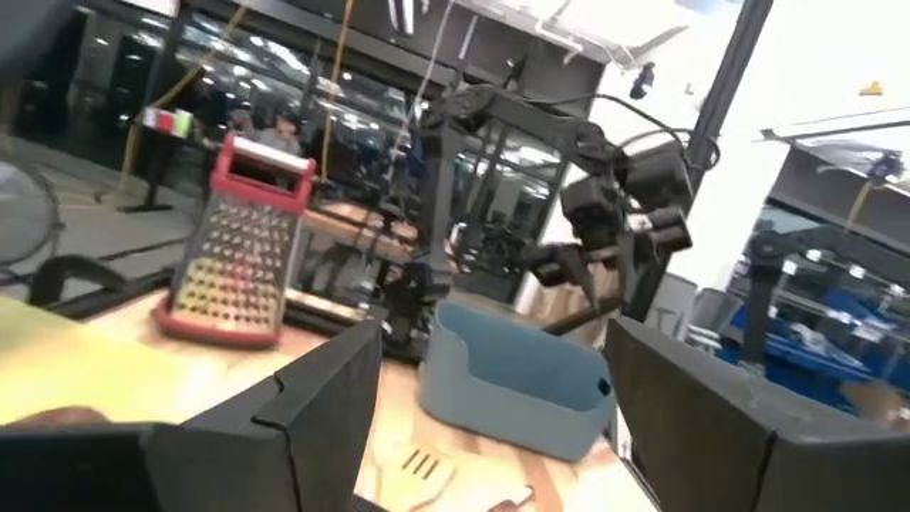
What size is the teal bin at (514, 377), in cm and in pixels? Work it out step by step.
Actual size ≈ 25.4 cm
Opposite edges: (426, 353), (613, 412)
Apparent size = √((613 - 426)² + (412 - 353)²) = 196 px
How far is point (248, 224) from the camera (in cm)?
57.8
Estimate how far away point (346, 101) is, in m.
4.552
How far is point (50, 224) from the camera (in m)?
2.242
